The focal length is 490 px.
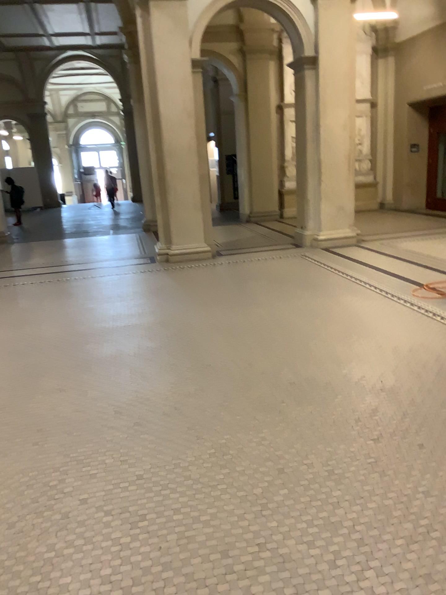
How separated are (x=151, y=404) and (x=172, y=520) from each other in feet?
3.86

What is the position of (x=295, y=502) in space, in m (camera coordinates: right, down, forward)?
(0.34, 0.98, 2.28)

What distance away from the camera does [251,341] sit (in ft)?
14.4

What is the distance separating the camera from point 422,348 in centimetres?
399

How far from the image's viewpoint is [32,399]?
349 centimetres

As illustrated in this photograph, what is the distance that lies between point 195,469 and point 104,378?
1449 mm

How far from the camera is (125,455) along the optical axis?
2.74 meters

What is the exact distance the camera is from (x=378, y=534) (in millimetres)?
2061

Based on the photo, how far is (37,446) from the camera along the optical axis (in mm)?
2889

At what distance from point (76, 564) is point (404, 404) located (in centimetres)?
211

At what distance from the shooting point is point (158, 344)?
4461 millimetres

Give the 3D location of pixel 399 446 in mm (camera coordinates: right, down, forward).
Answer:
(962, 841, 2672)

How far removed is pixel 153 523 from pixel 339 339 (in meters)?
2.58

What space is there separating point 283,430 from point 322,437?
24 centimetres

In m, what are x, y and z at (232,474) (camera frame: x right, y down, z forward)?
(0.05, 0.93, 2.51)

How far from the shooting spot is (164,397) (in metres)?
3.42

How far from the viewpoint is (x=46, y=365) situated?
13.5 feet

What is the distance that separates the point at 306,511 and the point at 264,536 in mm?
245
